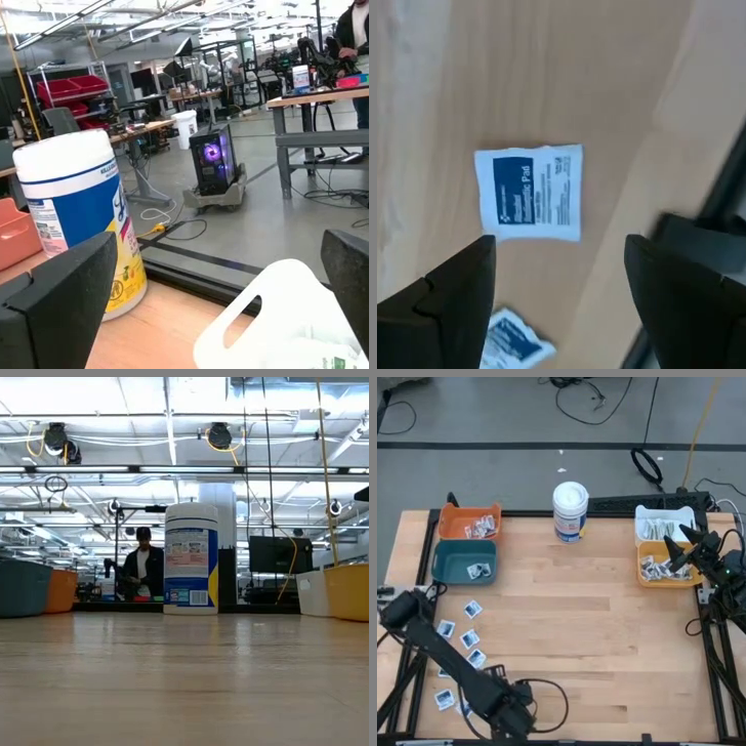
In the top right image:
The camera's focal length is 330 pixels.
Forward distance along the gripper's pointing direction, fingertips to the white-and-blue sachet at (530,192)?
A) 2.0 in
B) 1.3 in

A

